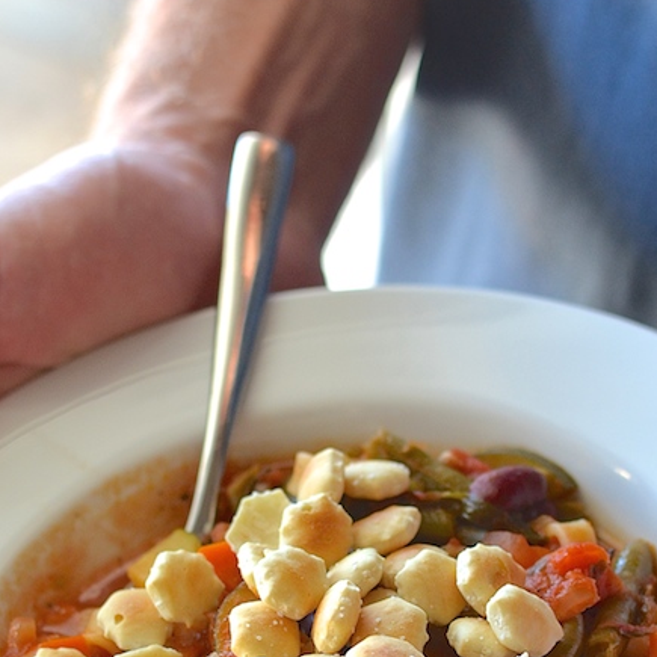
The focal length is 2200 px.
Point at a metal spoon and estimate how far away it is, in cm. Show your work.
Location: (239, 301)
Edges: (198, 535), (266, 138)
Size in pixels = √((266 − 198)² + (535 − 138)²) = 403 px
Physical size ≈ 10.0 cm
Depth = focal length × physical size ÷ size in pixels = 2200 × 10.0 ÷ 403 = 54.6 cm
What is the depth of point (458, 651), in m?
0.473
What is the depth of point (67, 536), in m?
0.516
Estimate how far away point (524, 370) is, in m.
0.526
